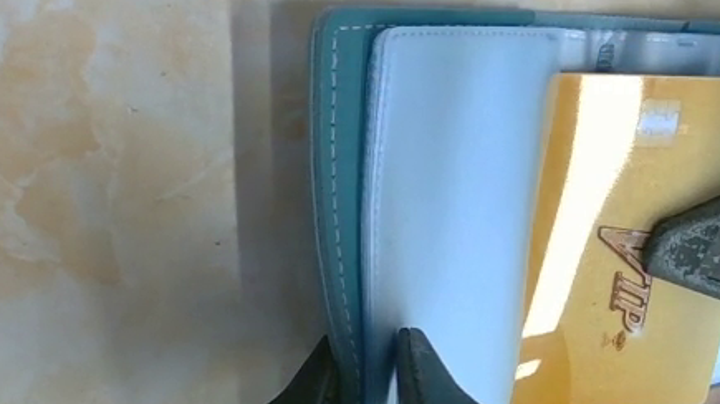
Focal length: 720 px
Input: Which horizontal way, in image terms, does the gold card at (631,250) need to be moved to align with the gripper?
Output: left
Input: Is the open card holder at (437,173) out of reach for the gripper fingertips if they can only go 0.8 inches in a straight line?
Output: yes
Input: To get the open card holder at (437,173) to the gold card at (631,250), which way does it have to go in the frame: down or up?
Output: down
